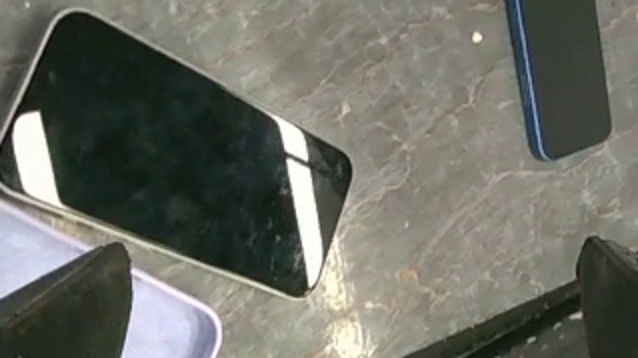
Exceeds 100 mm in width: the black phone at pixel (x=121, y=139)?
nope
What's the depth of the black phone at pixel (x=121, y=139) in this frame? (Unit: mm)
~288 mm
